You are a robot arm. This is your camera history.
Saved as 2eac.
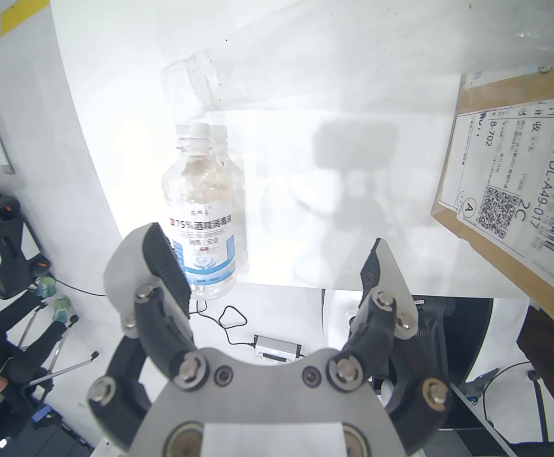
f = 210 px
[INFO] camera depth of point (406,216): 20.7 cm.
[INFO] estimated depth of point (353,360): 6.0 cm.
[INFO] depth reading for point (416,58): 15.2 cm.
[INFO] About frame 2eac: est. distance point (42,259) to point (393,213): 208.1 cm.
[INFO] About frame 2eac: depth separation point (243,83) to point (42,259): 116.0 cm.
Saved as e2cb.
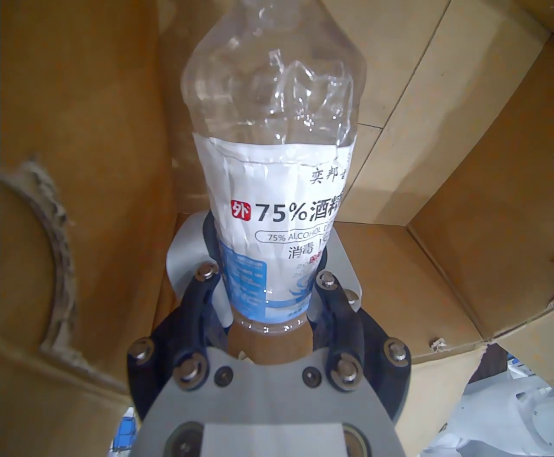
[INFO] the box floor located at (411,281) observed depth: 20.5 cm.
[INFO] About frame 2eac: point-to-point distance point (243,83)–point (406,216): 20.4 cm.
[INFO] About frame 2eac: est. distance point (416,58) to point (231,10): 15.7 cm.
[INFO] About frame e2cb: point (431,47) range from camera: 13.3 cm.
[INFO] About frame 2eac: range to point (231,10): 16.1 cm.
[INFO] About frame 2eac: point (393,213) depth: 20.8 cm.
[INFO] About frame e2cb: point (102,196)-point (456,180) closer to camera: Point (102,196).
